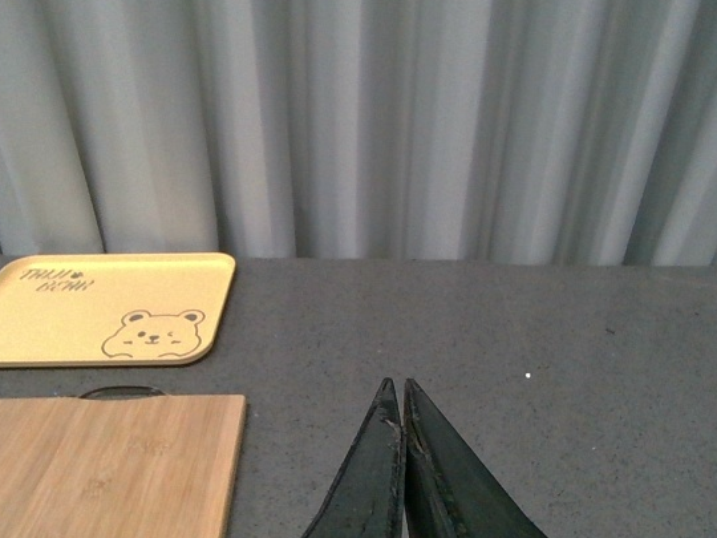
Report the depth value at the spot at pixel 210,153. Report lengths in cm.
~70.7 cm
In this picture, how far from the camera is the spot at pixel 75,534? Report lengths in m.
~0.355 m
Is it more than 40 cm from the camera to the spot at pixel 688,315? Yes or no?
yes
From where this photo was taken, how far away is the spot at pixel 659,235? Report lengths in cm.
~74.4 cm
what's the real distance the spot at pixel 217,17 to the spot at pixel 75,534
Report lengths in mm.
~539 mm
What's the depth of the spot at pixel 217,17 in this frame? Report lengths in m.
~0.607 m
